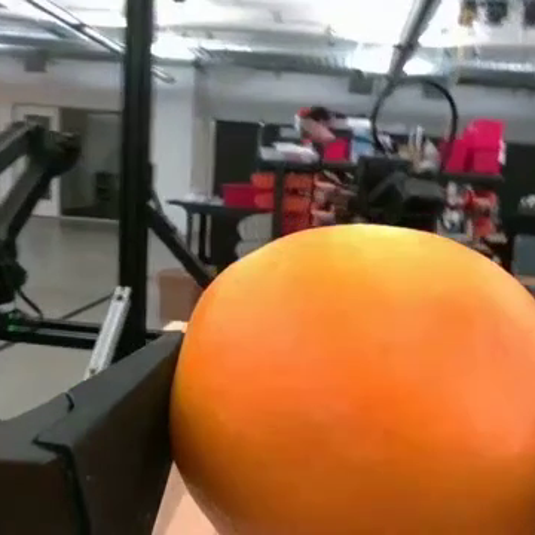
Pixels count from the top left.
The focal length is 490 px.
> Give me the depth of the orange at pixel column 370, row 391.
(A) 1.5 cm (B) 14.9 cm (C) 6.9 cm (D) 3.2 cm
(C)
